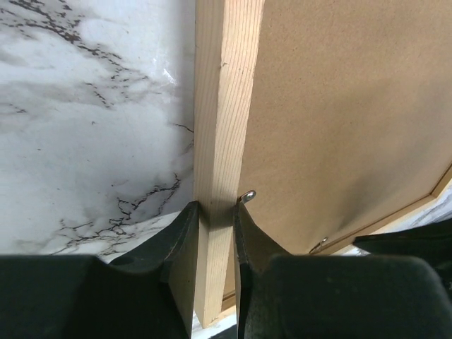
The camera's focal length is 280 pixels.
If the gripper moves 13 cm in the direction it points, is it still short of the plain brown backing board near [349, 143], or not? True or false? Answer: False.
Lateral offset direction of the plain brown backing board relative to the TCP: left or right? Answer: Right.
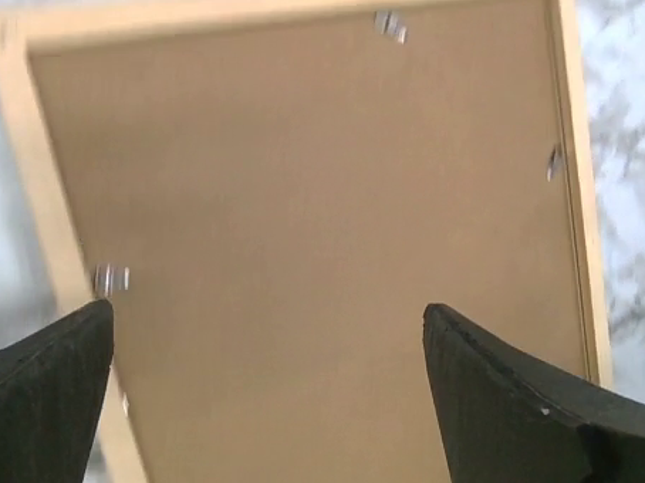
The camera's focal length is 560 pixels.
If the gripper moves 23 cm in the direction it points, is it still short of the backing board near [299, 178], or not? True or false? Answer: False.
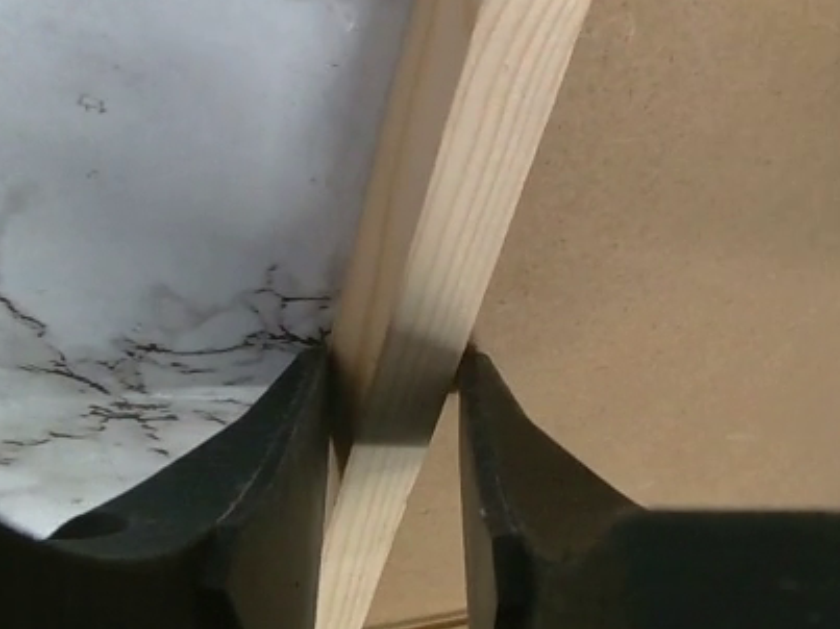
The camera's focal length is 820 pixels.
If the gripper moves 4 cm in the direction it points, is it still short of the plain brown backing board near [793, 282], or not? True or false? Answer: False.
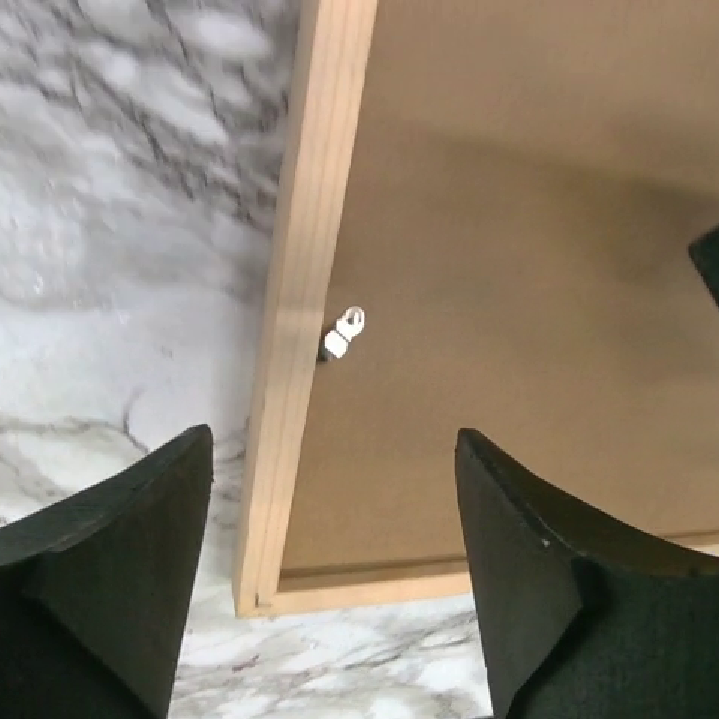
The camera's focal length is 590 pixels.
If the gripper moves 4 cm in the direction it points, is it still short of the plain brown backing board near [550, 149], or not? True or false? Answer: True.
